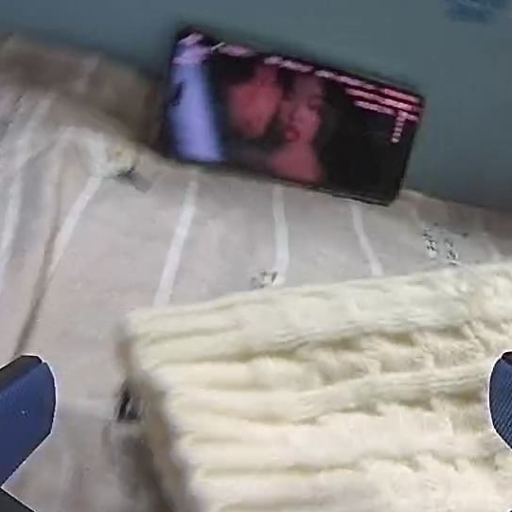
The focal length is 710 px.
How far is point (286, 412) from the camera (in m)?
0.171
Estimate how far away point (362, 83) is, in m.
0.427
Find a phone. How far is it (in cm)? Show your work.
Position in the image: (269, 114)
Endpoints: (271, 177), (303, 58)
Span in the image = √((303 - 271)² + (177 - 58)²) = 123 px
Actual span ≈ 7.3 cm
Distance from the camera = focal length · actual span / span in the image = 710 · 7.3 / 123 = 42.1 cm
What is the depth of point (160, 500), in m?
0.187
